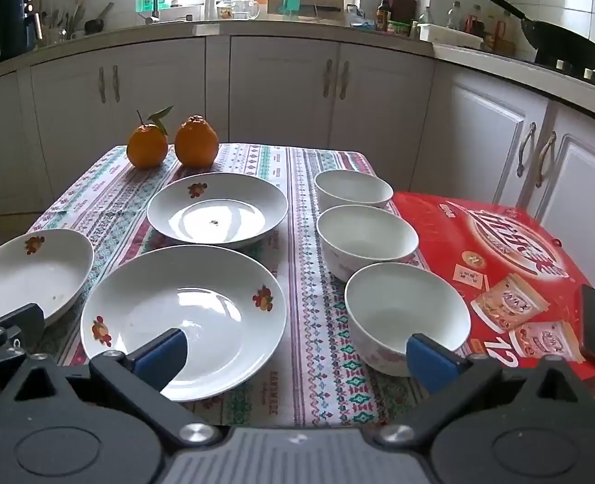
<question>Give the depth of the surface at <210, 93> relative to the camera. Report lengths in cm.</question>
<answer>111.4</answer>
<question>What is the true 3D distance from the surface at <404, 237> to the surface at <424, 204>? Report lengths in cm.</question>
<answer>22.7</answer>
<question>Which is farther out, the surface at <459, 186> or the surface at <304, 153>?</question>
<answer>surface at <459, 186></answer>
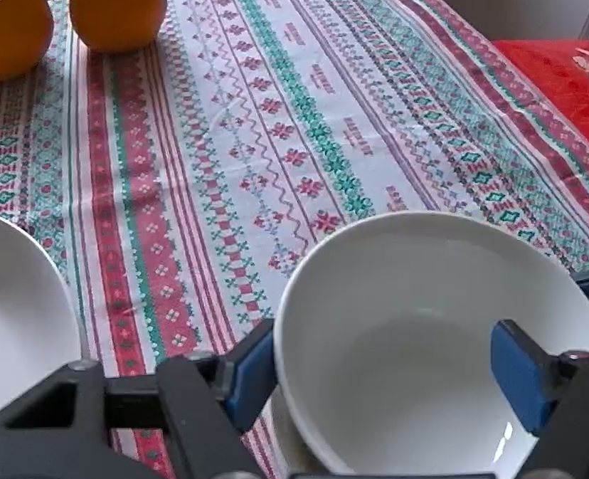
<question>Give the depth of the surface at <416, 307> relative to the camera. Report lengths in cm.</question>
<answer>18.9</answer>
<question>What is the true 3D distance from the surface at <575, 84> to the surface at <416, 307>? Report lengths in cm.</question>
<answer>38.6</answer>
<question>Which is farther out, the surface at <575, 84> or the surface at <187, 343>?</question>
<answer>surface at <575, 84></answer>
